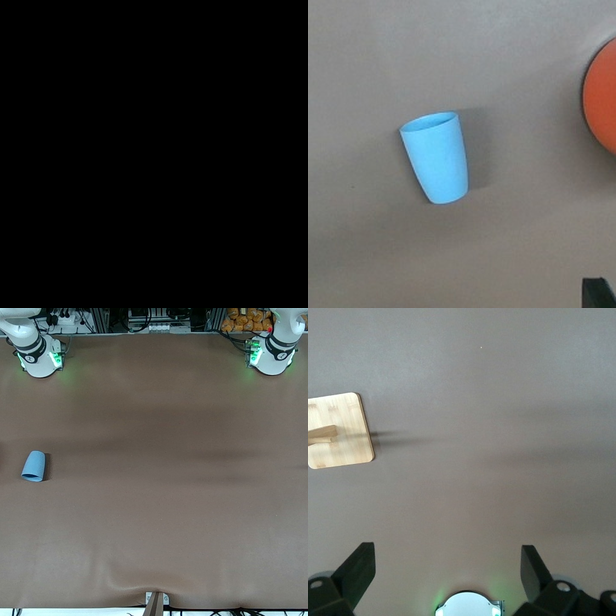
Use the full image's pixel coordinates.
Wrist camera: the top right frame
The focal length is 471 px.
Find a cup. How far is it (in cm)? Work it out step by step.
Position in the image: (437, 156)
Endpoints: (426, 116), (454, 200)
Size in pixels = sqrt((454 - 426)^2 + (200 - 116)^2) = 89 px
True size: about 12.0 cm
Distance = focal length * true size / size in pixels = 471 * 12.0 / 89 = 63.5 cm
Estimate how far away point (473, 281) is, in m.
0.682
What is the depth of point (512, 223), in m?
0.671
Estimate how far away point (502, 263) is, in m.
0.679
